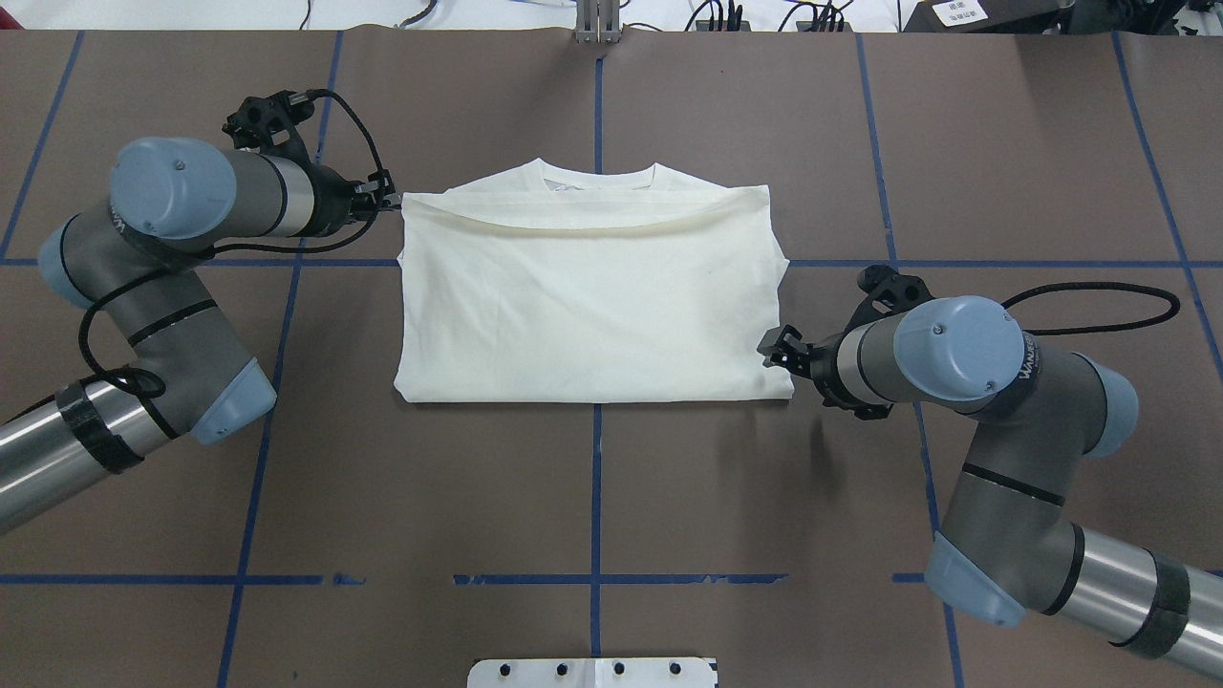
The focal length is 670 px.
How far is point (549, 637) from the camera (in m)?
0.74
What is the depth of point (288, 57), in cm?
102.1
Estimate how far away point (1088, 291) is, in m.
0.89
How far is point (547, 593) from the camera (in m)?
0.75
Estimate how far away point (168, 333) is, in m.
0.56
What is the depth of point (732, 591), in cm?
75.7
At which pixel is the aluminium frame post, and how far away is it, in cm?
(597, 21), 99.1 cm
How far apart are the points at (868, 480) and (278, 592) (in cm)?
69.1
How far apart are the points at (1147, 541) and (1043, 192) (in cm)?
47.4
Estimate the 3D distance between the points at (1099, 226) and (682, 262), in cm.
58.7
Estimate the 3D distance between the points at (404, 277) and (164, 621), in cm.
47.2
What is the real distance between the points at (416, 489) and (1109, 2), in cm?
137.5
